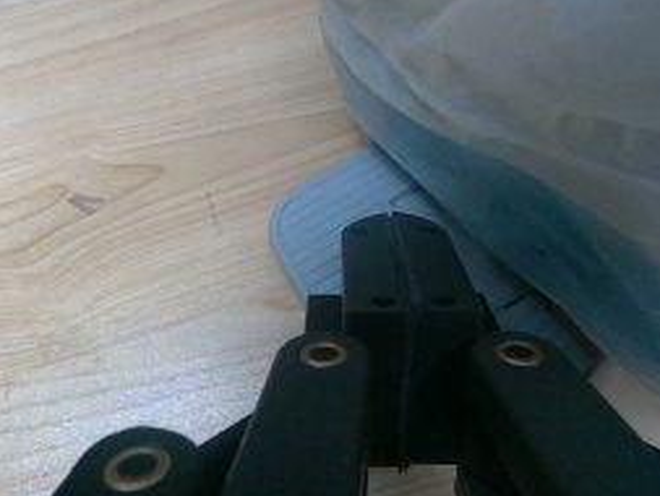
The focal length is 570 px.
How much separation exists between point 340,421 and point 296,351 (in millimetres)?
15

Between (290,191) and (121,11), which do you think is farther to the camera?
(121,11)

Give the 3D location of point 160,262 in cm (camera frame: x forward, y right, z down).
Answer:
(13.8, -4.1, 0.3)

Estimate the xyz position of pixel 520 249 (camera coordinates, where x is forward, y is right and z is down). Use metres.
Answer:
(0.106, 0.036, 0.000)

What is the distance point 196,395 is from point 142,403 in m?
0.01

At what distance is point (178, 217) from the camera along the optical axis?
14.6 centimetres

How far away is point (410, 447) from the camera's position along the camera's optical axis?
0.08 meters

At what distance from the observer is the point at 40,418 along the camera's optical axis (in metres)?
0.12

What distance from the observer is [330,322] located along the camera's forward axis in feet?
0.29

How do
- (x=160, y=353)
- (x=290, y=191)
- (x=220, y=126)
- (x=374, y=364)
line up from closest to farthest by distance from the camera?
(x=374, y=364) → (x=160, y=353) → (x=290, y=191) → (x=220, y=126)

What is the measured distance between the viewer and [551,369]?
0.07 m

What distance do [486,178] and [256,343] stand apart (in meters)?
0.06

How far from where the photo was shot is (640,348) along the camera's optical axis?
0.09m

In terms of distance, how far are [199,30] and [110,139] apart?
0.180 feet

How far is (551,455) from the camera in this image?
5.4 centimetres

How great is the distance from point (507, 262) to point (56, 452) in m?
0.10

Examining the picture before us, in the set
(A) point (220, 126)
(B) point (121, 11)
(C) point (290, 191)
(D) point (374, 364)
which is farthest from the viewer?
(B) point (121, 11)

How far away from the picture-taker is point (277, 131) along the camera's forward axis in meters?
0.16

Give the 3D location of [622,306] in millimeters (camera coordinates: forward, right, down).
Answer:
(91, 48, 10)

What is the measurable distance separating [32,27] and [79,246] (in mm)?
103

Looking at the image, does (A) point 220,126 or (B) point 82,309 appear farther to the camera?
(A) point 220,126

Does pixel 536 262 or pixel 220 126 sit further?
pixel 220 126

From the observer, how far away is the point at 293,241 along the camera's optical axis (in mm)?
131
